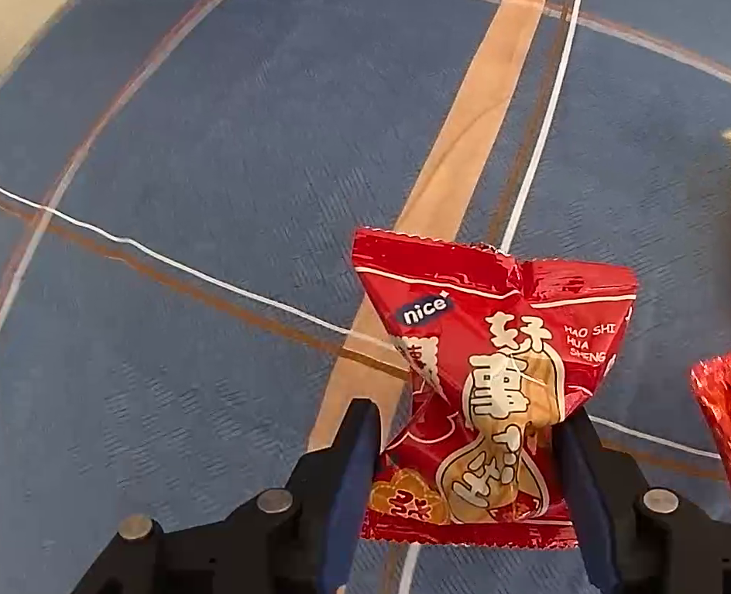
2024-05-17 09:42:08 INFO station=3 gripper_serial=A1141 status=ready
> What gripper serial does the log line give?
The gripper serial in the log line is A1141.
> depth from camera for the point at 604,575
0.063 m
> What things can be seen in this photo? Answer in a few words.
Red snack packet, part of another shiny red item, blue patterned cloth, black gripper fingers
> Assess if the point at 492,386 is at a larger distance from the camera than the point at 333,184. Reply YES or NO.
NO
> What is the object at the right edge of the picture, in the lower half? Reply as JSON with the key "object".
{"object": "part of a shiny red wrapper"}
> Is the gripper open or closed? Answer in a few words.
Partly open, around a packet
